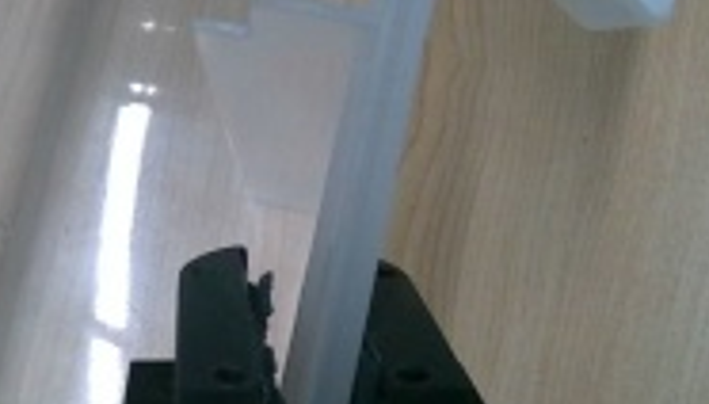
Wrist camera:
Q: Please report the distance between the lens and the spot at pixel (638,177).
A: approx. 7.4 in
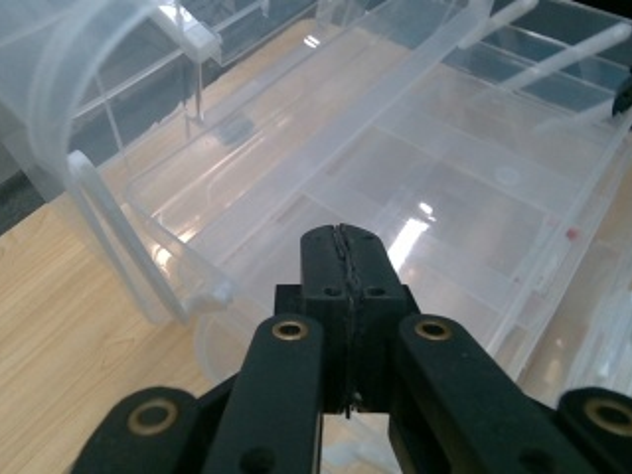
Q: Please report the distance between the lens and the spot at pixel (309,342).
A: approx. 2.8 in
